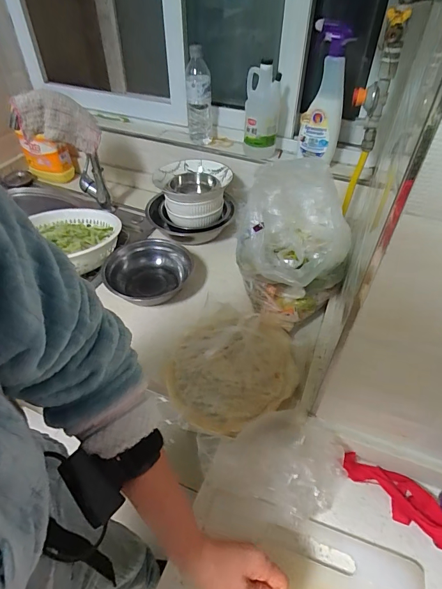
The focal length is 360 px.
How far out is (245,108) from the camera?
0.96 meters

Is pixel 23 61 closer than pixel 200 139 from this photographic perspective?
No

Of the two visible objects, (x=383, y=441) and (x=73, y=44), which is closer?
(x=383, y=441)

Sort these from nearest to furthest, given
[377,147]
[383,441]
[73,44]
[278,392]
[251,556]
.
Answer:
1. [251,556]
2. [383,441]
3. [278,392]
4. [377,147]
5. [73,44]

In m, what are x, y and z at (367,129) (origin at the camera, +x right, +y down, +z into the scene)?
(0.312, -0.352, 0.776)

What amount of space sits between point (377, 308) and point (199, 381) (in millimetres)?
351

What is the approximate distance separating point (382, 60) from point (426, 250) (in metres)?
0.59

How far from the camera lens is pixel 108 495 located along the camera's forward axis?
353 mm

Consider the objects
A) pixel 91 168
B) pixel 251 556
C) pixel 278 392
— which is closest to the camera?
pixel 251 556

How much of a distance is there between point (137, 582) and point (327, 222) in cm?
98.4

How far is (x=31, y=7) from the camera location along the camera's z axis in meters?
1.04

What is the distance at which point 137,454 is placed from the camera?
0.37 metres

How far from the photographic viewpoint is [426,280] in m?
0.35

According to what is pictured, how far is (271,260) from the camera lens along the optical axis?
2.182 feet

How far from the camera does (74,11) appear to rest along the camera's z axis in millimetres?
1011

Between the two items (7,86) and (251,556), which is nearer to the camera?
(251,556)

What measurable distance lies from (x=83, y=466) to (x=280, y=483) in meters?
0.28

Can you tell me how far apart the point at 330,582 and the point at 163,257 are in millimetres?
685

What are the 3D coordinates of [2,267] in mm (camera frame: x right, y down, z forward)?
(-130, -16, 217)

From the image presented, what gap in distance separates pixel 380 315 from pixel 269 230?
30.8 centimetres

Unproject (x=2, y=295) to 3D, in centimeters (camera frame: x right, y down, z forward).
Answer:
(-13.5, 0.1, 22.4)

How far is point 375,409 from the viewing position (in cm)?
52.1

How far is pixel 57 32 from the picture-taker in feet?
3.49
